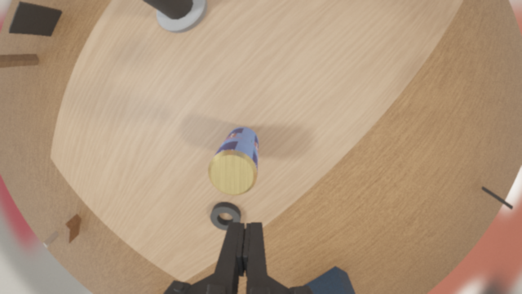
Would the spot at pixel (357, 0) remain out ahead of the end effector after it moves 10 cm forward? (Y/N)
Y
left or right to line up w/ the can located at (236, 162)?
Looks like left.
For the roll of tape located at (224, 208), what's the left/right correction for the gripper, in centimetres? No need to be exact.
It comes to 6 cm to the left.
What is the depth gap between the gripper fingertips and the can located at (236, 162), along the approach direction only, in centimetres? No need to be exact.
10 cm more.
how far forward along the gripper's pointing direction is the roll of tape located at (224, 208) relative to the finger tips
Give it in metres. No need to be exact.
Roughly 0.21 m.
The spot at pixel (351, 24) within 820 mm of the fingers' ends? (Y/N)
Y
